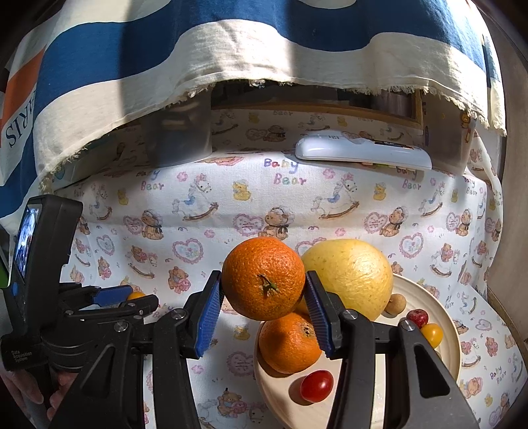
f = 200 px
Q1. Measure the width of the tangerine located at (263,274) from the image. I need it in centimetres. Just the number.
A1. 4.6

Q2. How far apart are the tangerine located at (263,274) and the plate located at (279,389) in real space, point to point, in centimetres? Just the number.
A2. 10.1

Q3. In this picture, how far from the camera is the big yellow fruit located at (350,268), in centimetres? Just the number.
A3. 12.8

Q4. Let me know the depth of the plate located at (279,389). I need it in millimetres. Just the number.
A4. 114

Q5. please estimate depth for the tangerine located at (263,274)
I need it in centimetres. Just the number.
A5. 10.1

